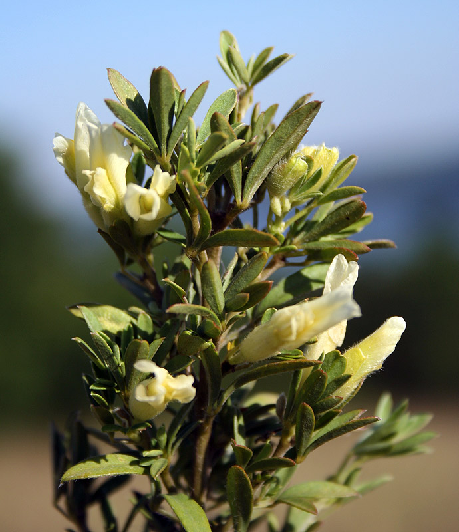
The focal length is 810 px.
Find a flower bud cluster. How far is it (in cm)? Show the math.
Pixel: (111, 176)
Edge pixels: (58, 133), (156, 227)
Size in pixels = sqrt((156 - 58)^2 + (227 - 133)^2) = 136 px
Actual size: about 2.1 cm
Depth = focal length * actual size / size in pixels = 810 * 2.1 / 136 = 12.5 cm
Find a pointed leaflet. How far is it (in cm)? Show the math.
Pixel: (279, 147)
Edge pixels: (243, 204), (313, 102)
Size in pixels = sqrt((313 - 243)^2 + (204 - 102)^2) = 124 px
Actual size: about 1.9 cm
Depth = focal length * actual size / size in pixels = 810 * 1.9 / 124 = 12.4 cm
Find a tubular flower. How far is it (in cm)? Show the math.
Pixel: (297, 326)
Edge pixels: (229, 359), (351, 298)
Size in pixels = sqrt((351 - 229)^2 + (359 - 298)^2) = 136 px
Actual size: about 2.0 cm
Depth = focal length * actual size / size in pixels = 810 * 2.0 / 136 = 11.9 cm
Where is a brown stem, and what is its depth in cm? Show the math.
Pixel: (201, 458)
Edge pixels: (196, 500), (207, 417)
Size in pixels = sqrt((207 - 196)^2 + (500 - 417)^2) = 84 px
Actual size: about 1.4 cm
Depth = focal length * actual size / size in pixels = 810 * 1.4 / 84 = 13.5 cm
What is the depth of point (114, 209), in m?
0.13
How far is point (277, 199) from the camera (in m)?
0.13
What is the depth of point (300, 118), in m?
0.12
